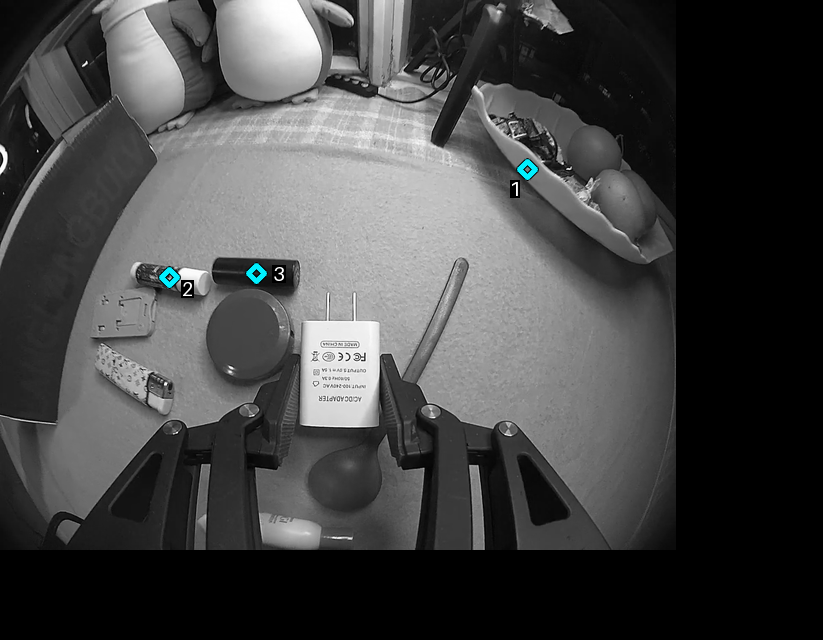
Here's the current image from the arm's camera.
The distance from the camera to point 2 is 0.141 metres.
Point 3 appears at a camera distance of 0.139 metres.
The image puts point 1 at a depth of 0.140 metres.
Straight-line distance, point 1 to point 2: 0.262 metres.
